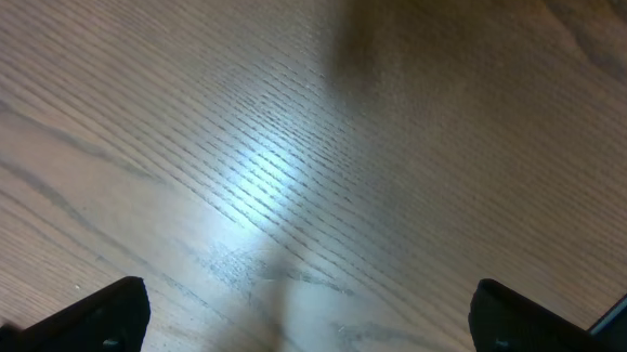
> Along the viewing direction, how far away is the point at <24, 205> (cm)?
25cm.
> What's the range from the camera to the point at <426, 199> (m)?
0.21m.
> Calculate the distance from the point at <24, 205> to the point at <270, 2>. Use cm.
23cm.
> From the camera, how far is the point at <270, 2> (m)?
0.18m.
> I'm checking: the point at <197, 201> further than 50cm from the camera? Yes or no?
No.
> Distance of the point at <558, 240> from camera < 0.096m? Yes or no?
No.
